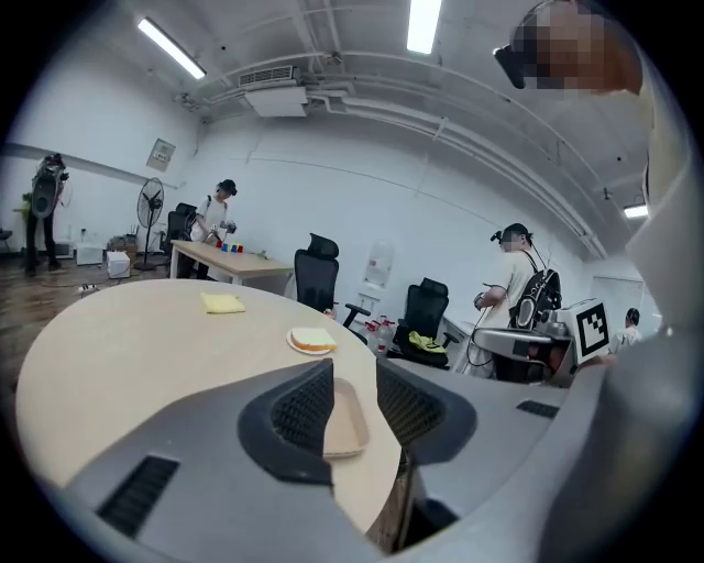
<question>Which one's nearer, the point at (x=465, y=165) or the point at (x=469, y=144)?</question>
<answer>The point at (x=469, y=144).</answer>
<question>From this vantage point, how far off is the point at (x=438, y=315)?</question>
<answer>1.74 m.</answer>
<question>How far do you reckon the point at (x=381, y=199) is from the point at (x=222, y=322)?</question>
<answer>1.98 m.</answer>
<question>What distance separates the point at (x=322, y=255) from the camera?</question>
<answer>1.35 m.</answer>
<question>Is the point at (x=356, y=212) more in the foreground than the point at (x=222, y=322)? Write 1 for yes and 0 for no.</question>
<answer>0</answer>
<question>How far into the scene is the point at (x=381, y=199), counting from the camera?</question>
<answer>1.88 m.</answer>
